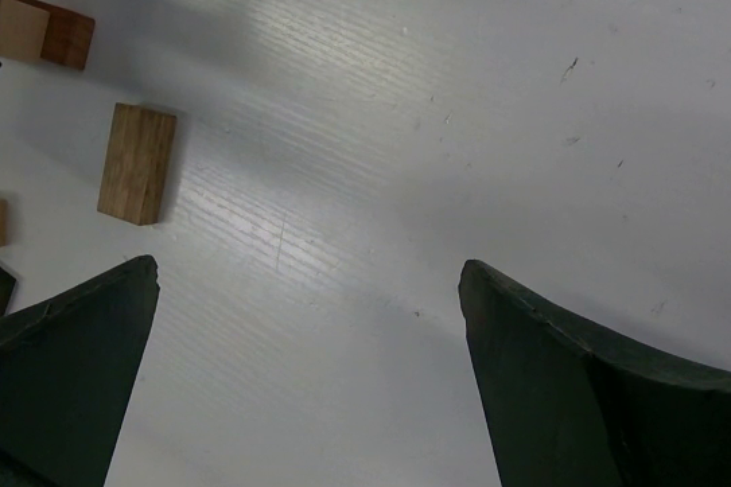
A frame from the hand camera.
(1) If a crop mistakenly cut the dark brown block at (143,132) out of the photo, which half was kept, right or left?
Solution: Right.
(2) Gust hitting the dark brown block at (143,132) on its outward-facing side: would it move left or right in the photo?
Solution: Right.
